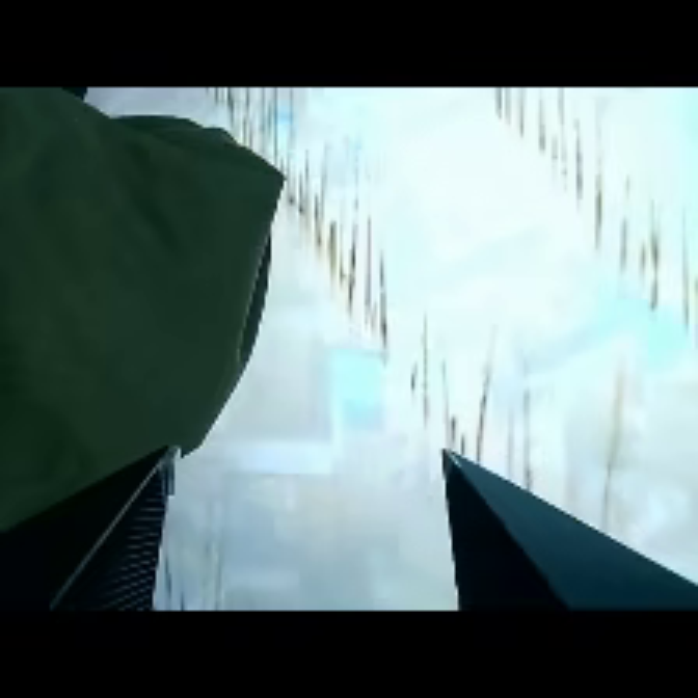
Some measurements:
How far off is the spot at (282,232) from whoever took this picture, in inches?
12.0 inches, roughly.
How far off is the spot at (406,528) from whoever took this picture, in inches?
11.8 inches, roughly.
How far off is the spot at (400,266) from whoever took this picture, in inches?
11.5 inches, roughly.
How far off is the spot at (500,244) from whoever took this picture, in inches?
11.1 inches, roughly.
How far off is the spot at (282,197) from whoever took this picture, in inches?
12.0 inches, roughly.
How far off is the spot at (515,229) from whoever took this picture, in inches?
11.0 inches, roughly.
